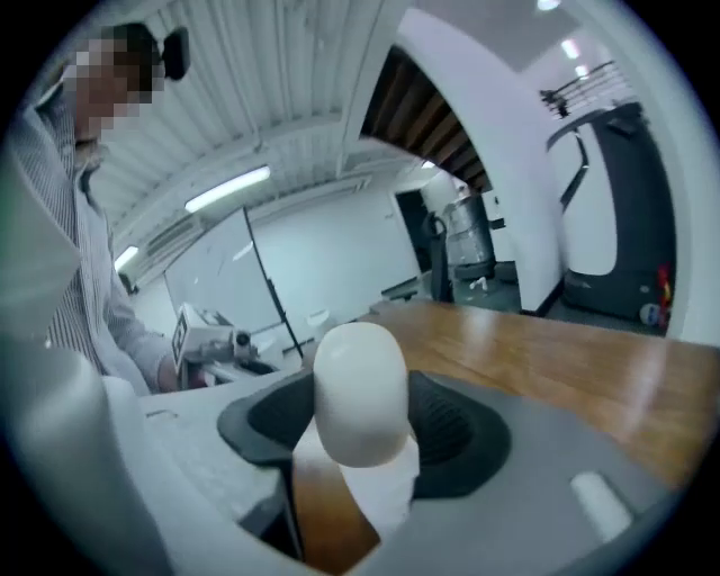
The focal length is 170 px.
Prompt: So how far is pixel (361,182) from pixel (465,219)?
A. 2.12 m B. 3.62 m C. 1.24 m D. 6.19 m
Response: A.

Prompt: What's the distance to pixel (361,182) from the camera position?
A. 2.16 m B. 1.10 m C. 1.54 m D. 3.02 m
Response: D.

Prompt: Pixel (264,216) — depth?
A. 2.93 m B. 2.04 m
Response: A.

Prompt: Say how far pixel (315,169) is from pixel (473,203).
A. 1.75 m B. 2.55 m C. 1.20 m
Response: B.

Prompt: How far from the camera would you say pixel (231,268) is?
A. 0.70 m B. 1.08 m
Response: B.

